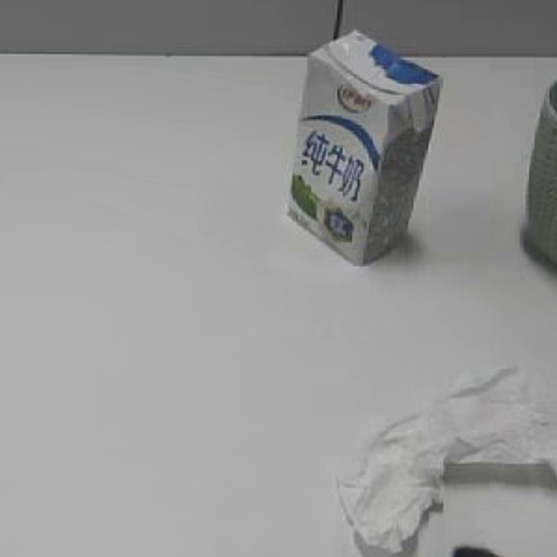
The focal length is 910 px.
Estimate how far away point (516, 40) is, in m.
0.714
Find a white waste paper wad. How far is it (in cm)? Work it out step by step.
Position in the image: (487, 420)
Endpoints: (345, 510), (540, 405)
Apparent size = √((540 − 345)² + (510 − 405)²) = 221 px
Actual size ≈ 10.8 cm
Depth = focal length × actual size ÷ apparent size = 910 × 10.8 ÷ 221 = 44.5 cm
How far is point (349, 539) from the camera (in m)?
0.409
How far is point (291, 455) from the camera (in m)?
0.440
